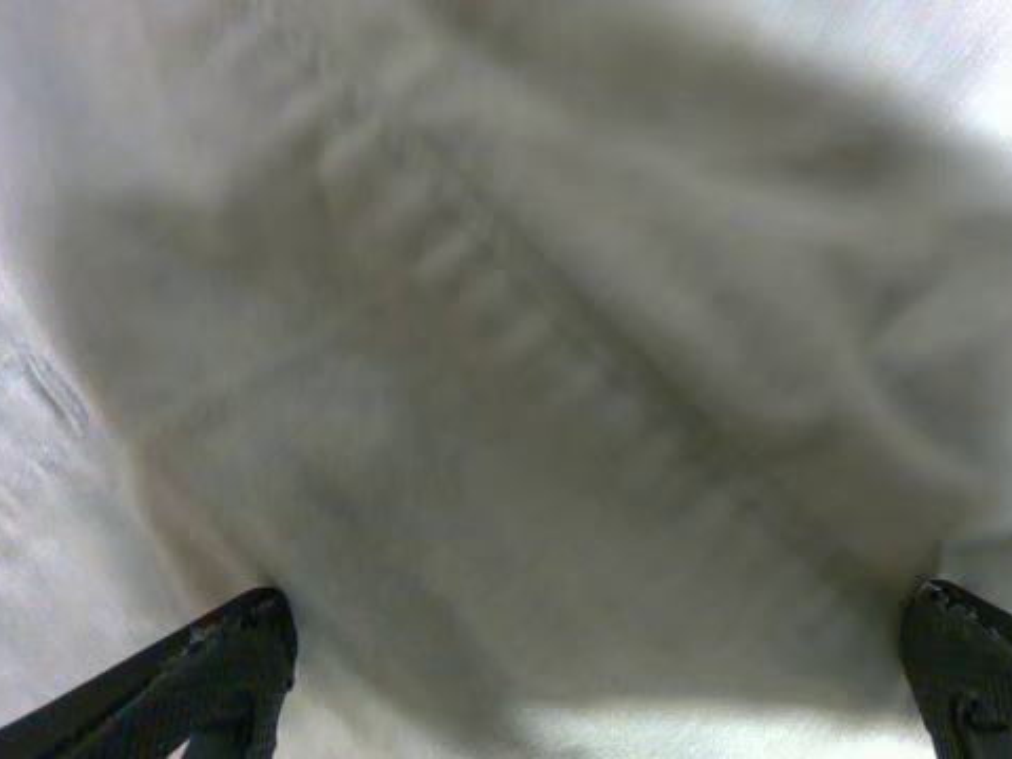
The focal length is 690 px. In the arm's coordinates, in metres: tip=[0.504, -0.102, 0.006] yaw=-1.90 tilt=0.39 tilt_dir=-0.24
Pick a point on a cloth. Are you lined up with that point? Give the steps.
Cloth: at (574, 327)
Going straight down, the gripper lands at: (594, 595)
Offset right in the picture ~ -0.003 m
Offset up in the picture ~ 0.040 m
Picture right, in the arm's axes = (cos(yaw), sin(yaw)) = (cos(-1.90), sin(-1.90)) = (-0.323, -0.946)
Picture up, in the arm's axes = (-sin(yaw), cos(yaw)) = (0.946, -0.323)
Move = offset right * picture right + offset up * picture up = -0.003 * (-0.323, -0.946) + 0.040 * (0.946, -0.323) = (0.039, -0.010) m
Target = tip + move = (0.504, -0.102) + (0.039, -0.010) = (0.543, -0.112) m
Length of the move = sqrt(0.039**2 + (-0.010)**2) = 0.040 m
Lined up (within 0.02 m)? 0.040 >= 0.02, so no
